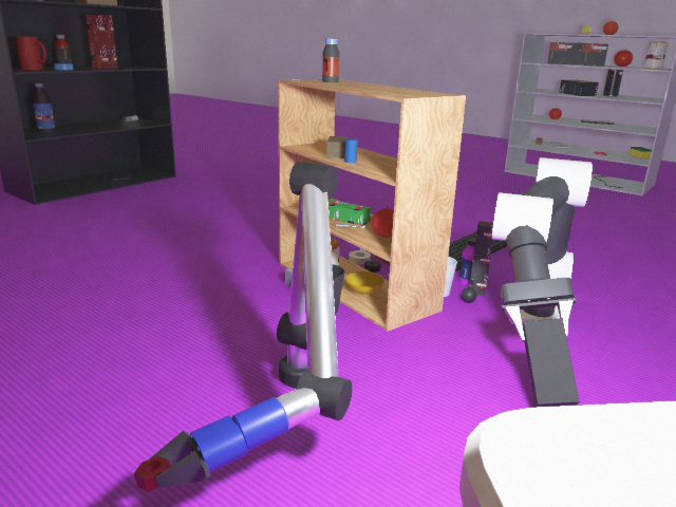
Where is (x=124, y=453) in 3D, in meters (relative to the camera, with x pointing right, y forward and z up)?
(-0.339, 0.869, -0.317)

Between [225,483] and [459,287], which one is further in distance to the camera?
[459,287]

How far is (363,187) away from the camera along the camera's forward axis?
8.053ft

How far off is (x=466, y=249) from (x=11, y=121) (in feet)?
5.547

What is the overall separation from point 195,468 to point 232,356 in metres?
0.447

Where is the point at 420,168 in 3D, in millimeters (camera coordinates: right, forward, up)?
(175, 1155, 179)

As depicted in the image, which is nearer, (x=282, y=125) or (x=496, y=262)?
(x=282, y=125)

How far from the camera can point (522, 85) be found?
2718mm

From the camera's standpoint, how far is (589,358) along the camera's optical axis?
117.3cm

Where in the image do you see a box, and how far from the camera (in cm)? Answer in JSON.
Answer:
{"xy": [482, 257], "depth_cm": 141.0}

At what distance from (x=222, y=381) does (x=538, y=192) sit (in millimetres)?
730

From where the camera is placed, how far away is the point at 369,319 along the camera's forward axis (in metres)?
1.303

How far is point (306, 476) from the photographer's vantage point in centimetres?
83.4

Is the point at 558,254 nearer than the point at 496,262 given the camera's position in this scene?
Yes

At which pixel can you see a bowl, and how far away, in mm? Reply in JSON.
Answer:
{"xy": [364, 281], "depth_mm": 1468}

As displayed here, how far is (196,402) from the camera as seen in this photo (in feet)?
3.257

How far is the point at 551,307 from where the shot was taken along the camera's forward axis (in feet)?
4.150

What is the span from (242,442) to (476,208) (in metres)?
1.678

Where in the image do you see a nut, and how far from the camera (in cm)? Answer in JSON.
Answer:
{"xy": [150, 472], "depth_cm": 69.4}

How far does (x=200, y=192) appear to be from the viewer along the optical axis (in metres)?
2.294
